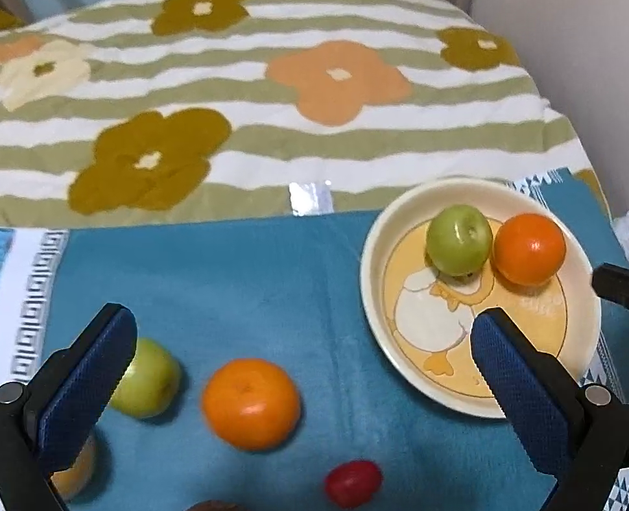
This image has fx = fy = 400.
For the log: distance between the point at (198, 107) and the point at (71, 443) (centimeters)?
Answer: 69.2cm.
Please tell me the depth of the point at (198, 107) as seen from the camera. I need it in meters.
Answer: 0.668m.
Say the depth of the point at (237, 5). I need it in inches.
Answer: 34.4in.
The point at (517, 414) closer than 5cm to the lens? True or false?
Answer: False.
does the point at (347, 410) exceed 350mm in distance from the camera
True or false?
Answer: False.
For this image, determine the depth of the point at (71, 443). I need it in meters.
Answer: 0.069m.
